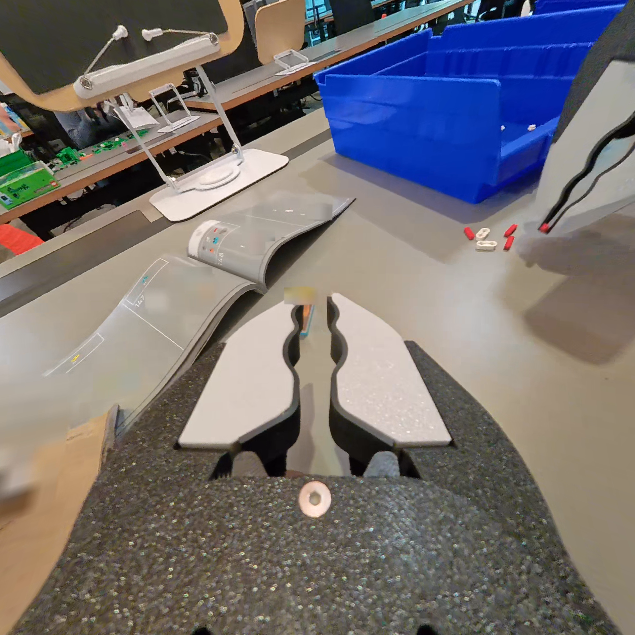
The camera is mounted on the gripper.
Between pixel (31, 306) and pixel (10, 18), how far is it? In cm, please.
The distance is about 33 centimeters.
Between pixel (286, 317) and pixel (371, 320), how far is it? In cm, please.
The distance is about 3 centimeters.
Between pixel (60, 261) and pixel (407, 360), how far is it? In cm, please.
The distance is about 53 centimeters.
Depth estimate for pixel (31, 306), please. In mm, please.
The camera is 333 millimeters from pixel (31, 306).
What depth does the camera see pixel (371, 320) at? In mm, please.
106 millimeters.
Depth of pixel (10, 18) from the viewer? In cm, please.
The camera is 30 centimeters from pixel (10, 18).
